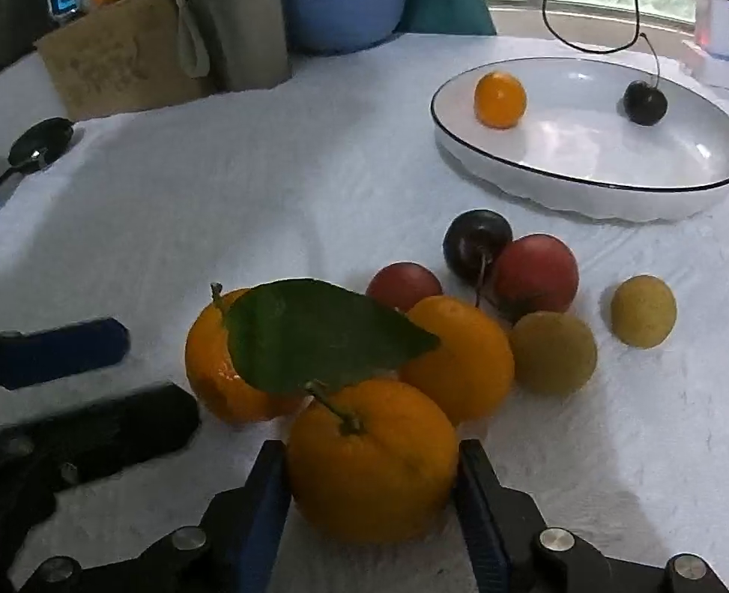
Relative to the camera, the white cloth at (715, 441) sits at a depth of 105 millimetres.
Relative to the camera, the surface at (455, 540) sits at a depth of 106 millimetres.
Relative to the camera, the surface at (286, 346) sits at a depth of 105 millimetres.
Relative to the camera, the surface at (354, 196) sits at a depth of 227 millimetres.
